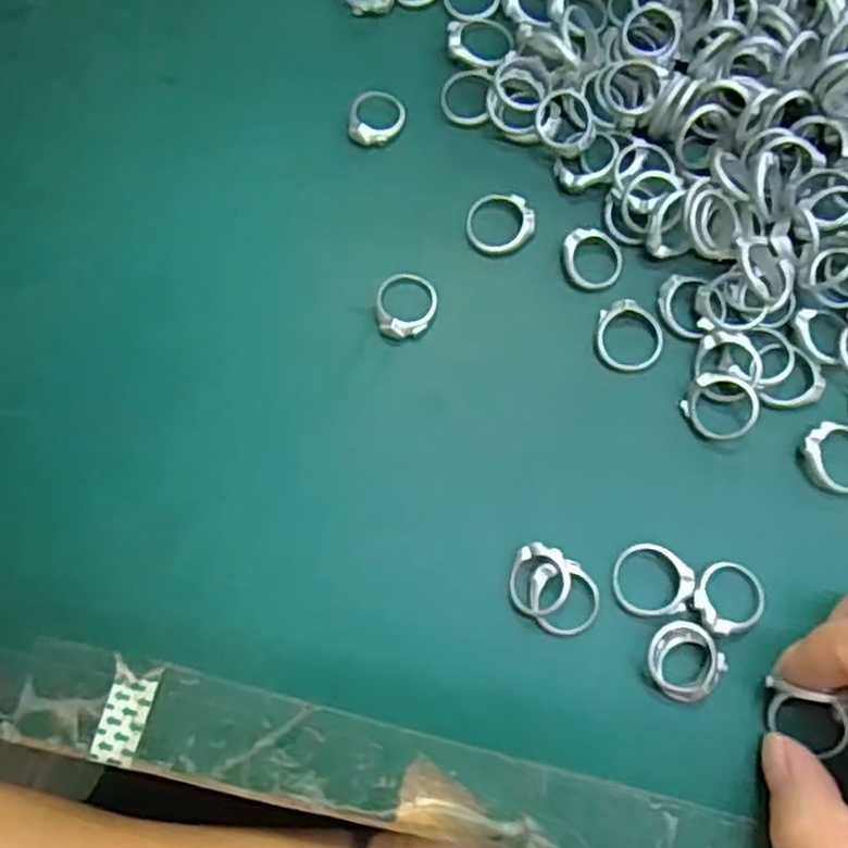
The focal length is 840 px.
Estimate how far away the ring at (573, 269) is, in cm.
27.3
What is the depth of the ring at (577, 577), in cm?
24.5
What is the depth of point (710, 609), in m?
0.242
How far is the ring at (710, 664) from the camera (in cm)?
24.0
